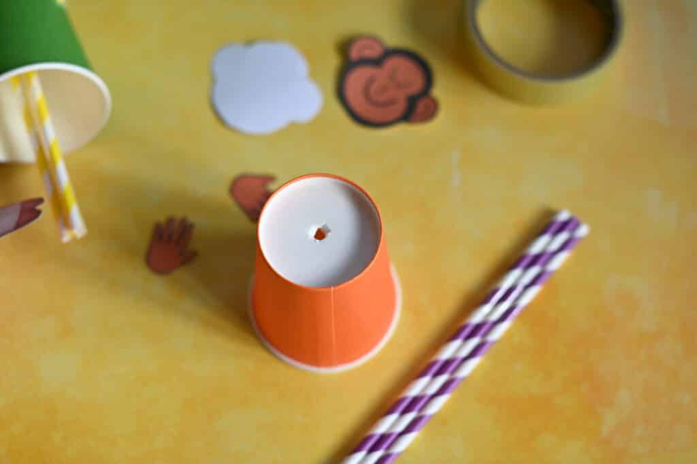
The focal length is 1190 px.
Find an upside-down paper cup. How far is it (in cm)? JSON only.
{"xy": [322, 274], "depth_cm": 54.2}
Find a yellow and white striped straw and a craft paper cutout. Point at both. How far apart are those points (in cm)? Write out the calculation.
Yellow and white striped straw: pixel (52, 157), depth ≈ 58.8 cm
Craft paper cutout: pixel (263, 86), depth ≈ 65.9 cm
Gap in the image plane ≈ 10.8 cm
Depth gap = 65.9 - 58.8 = 7.1 cm
Straight-line distance = √(gap in the image plane² + depth gap²) = √(10.8² + 7.1²) = 12.9 cm
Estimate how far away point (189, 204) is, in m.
0.63
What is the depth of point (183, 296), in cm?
60.5
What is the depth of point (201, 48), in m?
0.67
